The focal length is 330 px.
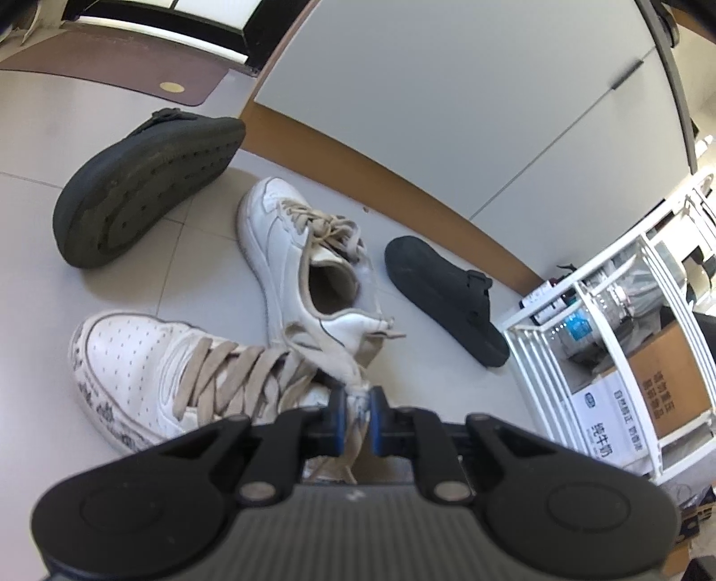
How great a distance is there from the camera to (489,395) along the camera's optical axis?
0.510 m

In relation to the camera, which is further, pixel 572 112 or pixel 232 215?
pixel 572 112

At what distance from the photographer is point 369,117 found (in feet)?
1.503

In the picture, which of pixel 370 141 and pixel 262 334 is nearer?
pixel 262 334

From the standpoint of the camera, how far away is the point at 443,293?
494mm

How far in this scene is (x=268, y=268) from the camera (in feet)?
1.058

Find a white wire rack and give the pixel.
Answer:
(604, 349)

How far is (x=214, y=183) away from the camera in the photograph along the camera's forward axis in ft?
1.305

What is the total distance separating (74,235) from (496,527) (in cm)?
29.3

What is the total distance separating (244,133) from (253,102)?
0.102 m

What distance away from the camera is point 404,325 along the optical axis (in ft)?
1.548

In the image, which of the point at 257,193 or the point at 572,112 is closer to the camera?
the point at 257,193

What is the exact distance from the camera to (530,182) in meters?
0.579

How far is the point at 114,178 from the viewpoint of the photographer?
0.183 m

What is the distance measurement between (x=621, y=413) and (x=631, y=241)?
0.416 m

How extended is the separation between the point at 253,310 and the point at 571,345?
0.947 m

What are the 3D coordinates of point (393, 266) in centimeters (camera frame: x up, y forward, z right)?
(7.3, 49.9, 6.3)

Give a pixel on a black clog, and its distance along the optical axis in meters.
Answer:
(148,188), 0.227 meters

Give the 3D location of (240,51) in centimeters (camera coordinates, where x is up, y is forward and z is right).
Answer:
(74.4, 66.7, -31.8)
